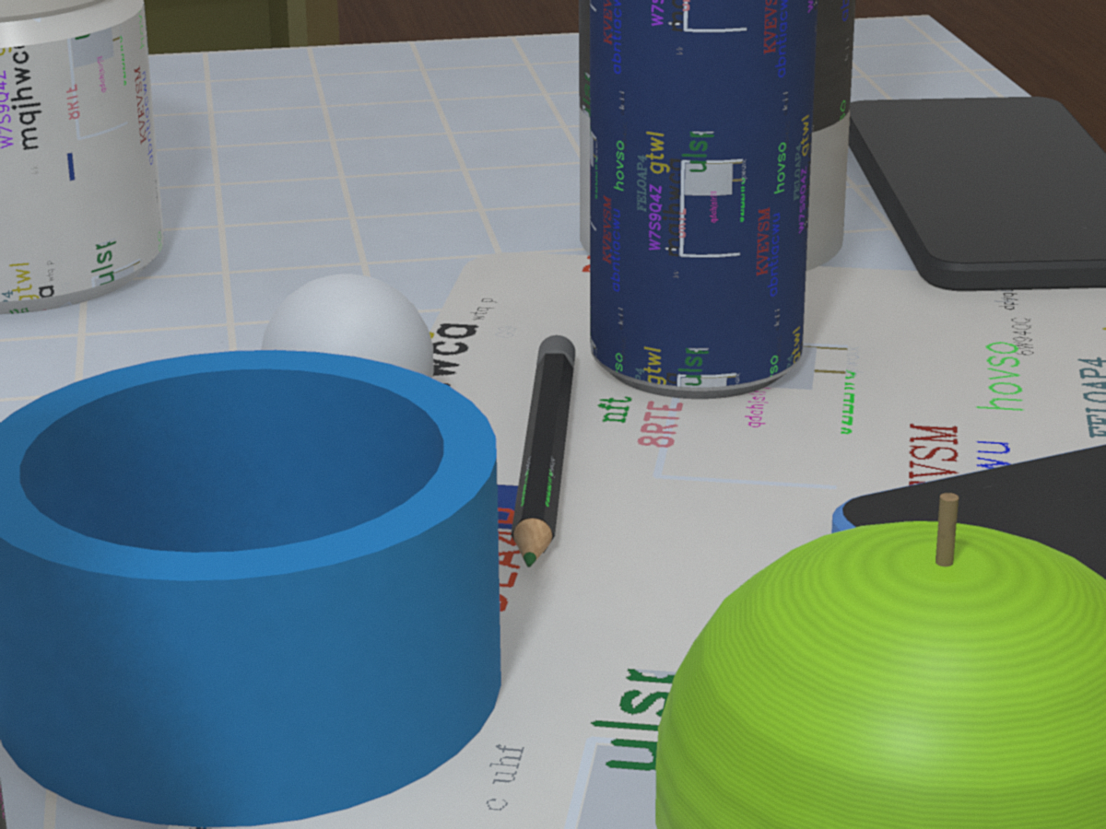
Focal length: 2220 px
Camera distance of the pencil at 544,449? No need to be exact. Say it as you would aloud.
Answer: forty-nine centimetres
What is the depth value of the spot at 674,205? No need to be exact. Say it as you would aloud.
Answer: fifty-one centimetres
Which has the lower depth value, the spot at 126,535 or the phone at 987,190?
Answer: the spot at 126,535
